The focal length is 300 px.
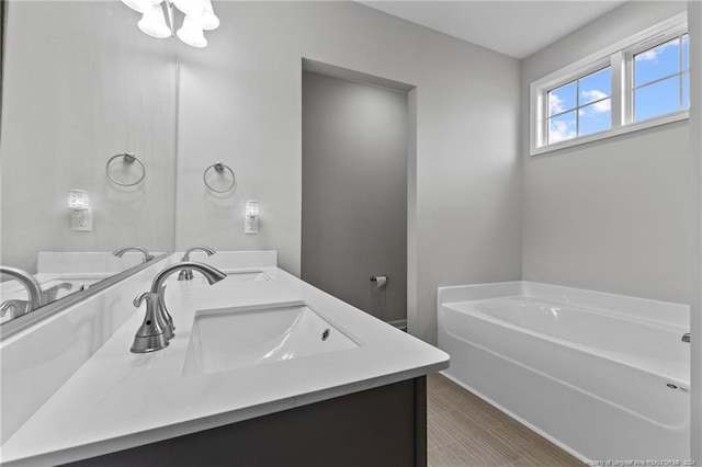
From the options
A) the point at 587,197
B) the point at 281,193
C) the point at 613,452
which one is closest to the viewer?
the point at 613,452

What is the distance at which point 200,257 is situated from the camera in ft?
5.53

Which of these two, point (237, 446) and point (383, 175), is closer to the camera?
point (237, 446)

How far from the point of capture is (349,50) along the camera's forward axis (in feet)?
7.29

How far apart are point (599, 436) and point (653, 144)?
191 cm

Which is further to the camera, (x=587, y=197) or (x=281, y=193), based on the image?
(x=587, y=197)

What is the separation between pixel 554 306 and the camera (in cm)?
249

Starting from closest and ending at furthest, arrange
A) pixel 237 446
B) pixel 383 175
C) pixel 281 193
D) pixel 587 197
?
pixel 237 446, pixel 281 193, pixel 587 197, pixel 383 175

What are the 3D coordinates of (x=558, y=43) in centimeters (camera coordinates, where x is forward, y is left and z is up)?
(265, -182, 166)

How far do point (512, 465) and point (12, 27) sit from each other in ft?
6.63

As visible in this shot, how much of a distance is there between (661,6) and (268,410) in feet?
10.6

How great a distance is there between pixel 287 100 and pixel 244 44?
1.33 feet

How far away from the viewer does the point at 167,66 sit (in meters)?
1.42

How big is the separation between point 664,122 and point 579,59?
2.91ft

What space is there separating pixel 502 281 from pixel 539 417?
4.52 feet

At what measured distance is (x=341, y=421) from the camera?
1.60ft

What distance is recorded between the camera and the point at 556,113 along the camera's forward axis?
278cm

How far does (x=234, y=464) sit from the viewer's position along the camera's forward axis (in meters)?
0.42

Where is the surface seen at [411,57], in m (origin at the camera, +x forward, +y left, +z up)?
(2.46, -0.49, 1.43)

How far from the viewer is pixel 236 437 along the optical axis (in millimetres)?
415

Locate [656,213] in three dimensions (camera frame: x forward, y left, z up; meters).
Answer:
(2.03, -2.05, 0.14)

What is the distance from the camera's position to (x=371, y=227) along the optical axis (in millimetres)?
3146

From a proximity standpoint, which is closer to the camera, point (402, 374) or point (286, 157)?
point (402, 374)
